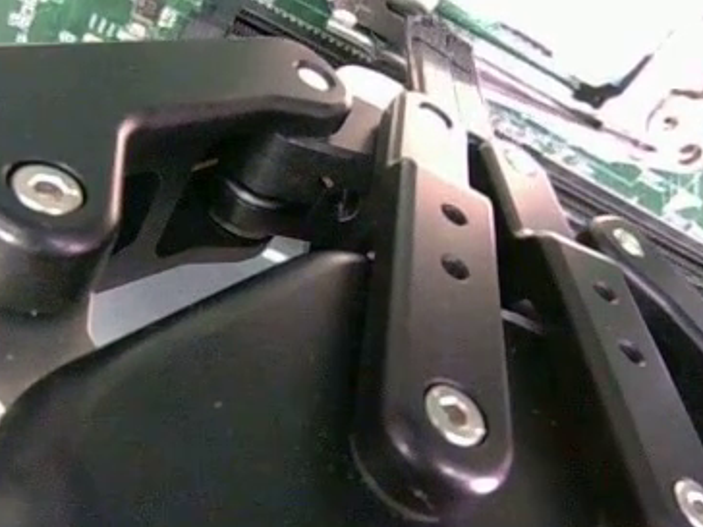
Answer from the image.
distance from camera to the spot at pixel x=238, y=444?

Close to 2.4 inches.

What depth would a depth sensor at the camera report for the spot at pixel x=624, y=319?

Its depth is about 3.5 inches.

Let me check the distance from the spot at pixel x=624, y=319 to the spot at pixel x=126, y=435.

I get 2.3 inches.

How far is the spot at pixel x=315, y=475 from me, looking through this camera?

Looks like 2.4 inches.

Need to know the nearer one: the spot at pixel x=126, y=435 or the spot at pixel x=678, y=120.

I'd say the spot at pixel x=126, y=435.

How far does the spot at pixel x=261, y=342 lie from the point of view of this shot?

It's roughly 2.8 inches from the lens.

